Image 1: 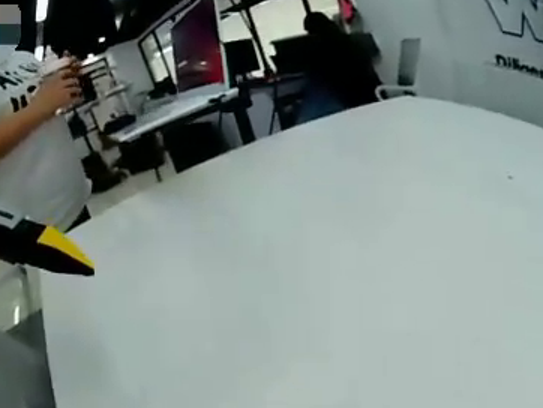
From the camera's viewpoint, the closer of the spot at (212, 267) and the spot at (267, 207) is the spot at (212, 267).
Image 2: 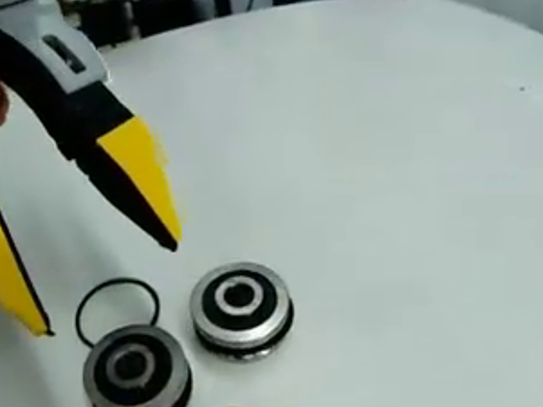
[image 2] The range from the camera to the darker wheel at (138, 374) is 126 mm.
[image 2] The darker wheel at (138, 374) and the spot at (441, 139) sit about 276 mm from each other.
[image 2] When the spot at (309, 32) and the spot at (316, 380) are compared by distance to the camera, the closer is the spot at (316, 380).
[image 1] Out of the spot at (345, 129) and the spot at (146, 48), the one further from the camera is the spot at (146, 48).
